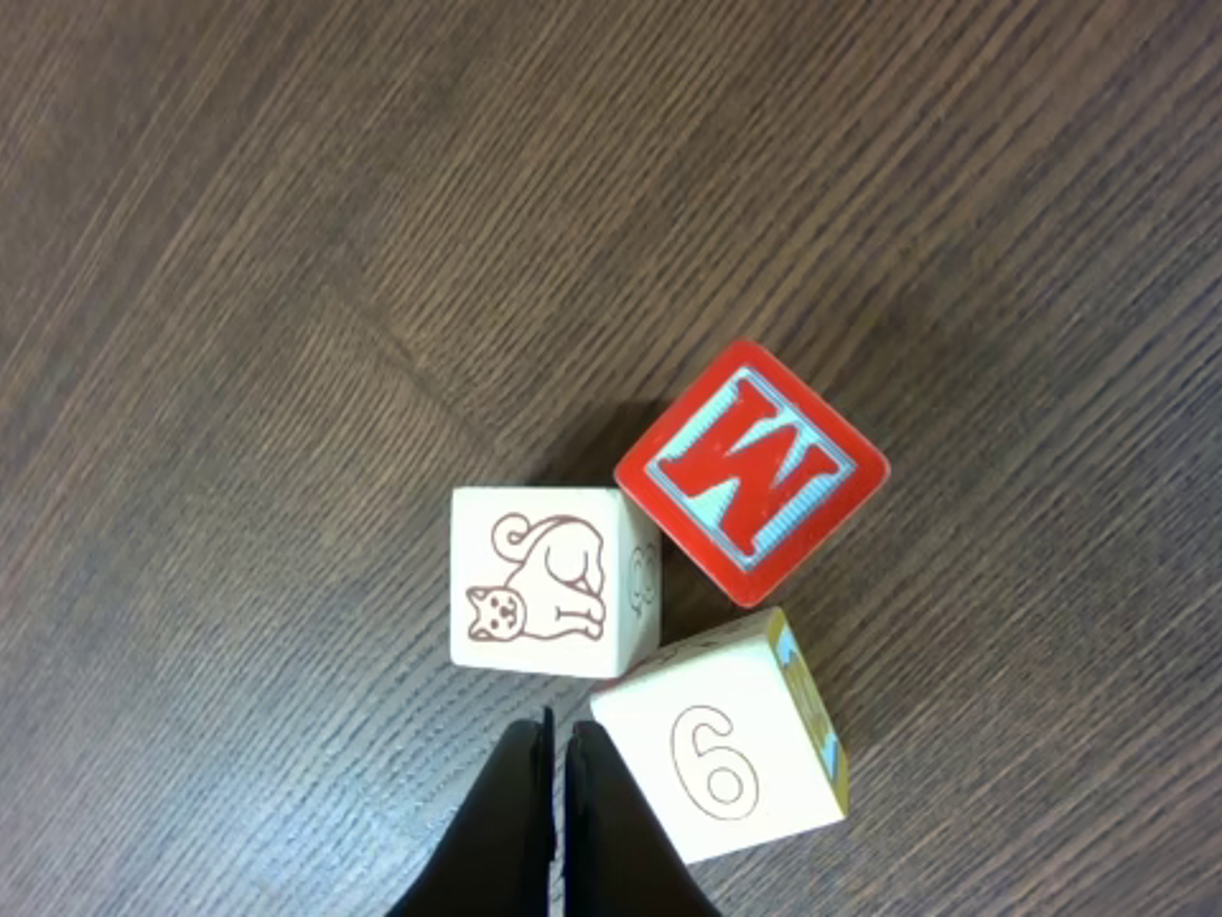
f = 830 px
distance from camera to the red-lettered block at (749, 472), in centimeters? Roughly 12.3 cm.
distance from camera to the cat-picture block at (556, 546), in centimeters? Roughly 13.3 cm.
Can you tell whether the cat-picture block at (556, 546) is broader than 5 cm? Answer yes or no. No
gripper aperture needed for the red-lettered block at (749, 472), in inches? Just about 1.2 in.
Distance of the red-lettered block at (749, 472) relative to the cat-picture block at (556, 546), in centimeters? Around 3.3 cm, point to point.
